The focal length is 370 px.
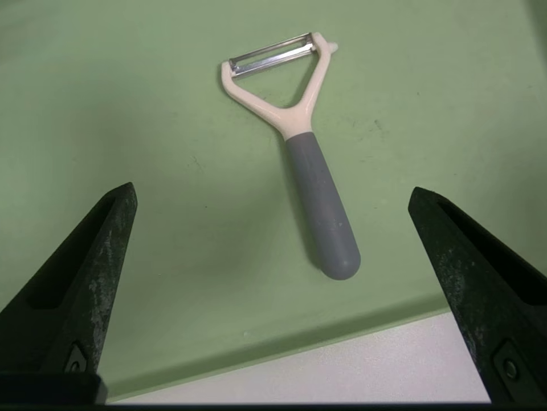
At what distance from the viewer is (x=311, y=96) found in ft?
0.706

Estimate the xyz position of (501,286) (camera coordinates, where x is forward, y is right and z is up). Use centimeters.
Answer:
(8.2, 4.8, -1.7)

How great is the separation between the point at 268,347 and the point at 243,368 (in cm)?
2.2

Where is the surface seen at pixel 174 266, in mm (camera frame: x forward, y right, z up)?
(224, -62, -38)

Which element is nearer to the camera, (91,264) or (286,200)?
(91,264)

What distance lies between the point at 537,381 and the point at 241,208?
171 mm

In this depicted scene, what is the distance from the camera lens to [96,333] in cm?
8.3

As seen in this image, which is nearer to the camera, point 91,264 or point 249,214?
point 91,264

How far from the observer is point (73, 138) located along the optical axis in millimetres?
226

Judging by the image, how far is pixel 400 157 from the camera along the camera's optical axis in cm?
22.6

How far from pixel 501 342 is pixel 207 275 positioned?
0.168 metres

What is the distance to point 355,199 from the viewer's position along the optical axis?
0.739 feet

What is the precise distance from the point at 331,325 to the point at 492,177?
12.8 centimetres

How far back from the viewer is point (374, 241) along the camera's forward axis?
0.225m

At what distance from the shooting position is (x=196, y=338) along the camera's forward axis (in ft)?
0.730

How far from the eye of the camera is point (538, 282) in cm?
8.4

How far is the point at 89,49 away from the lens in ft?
0.746

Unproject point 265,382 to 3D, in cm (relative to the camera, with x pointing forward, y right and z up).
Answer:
(22.4, -0.5, -10.8)

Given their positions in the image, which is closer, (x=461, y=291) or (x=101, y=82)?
(x=461, y=291)

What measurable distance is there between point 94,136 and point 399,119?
190mm

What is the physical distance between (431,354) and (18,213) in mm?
272
